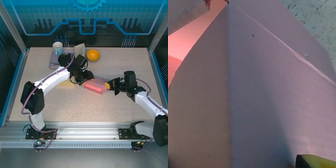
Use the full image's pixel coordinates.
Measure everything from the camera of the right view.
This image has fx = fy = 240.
Operator: From where this photo was taken, how far away is the point at [311, 82], in cm? Roughly is fine.
Robot: 17
Operator: i need the depth for the point at [245, 113]
Report lengths in cm. Roughly is fine.
Robot: 8
Operator: Estimate the distance from the camera to the point at [290, 152]. Report lengths in cm. Roughly is fine.
Robot: 10
Operator: What distance is the point at [241, 86] from the camera at, in cm? Roughly is fine.
Robot: 9
Operator: distance from camera to the point at [278, 113], in cm? Roughly is fine.
Robot: 11
